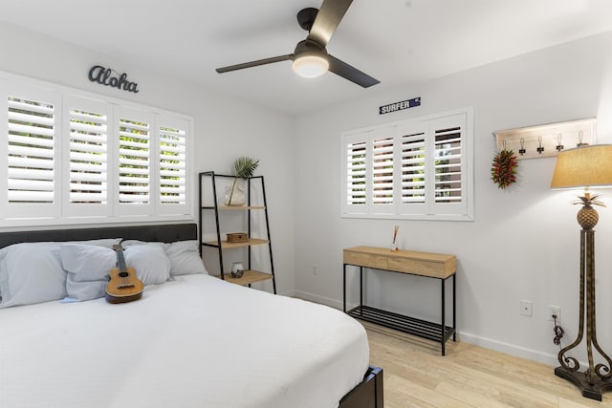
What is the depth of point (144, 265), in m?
2.283
